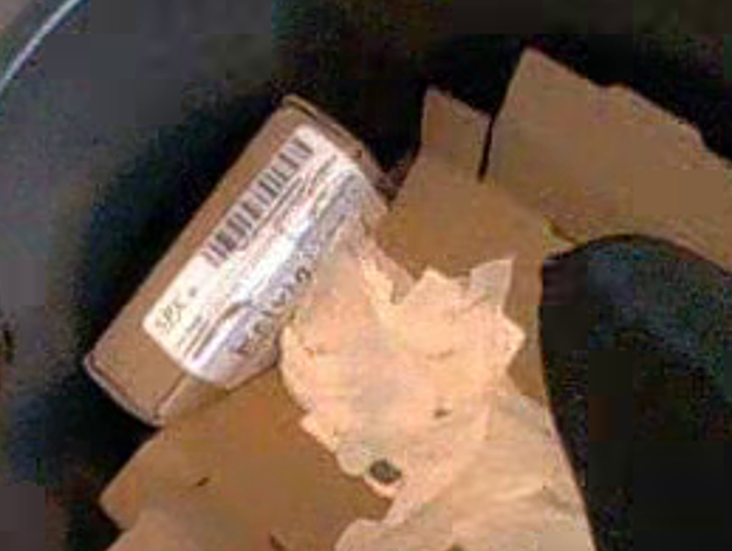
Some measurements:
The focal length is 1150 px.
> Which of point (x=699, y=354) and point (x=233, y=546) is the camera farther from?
Point (x=233, y=546) is more distant.
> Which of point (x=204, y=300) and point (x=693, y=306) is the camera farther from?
Point (x=204, y=300) is more distant.
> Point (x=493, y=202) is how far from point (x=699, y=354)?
Close to 13.3 inches.
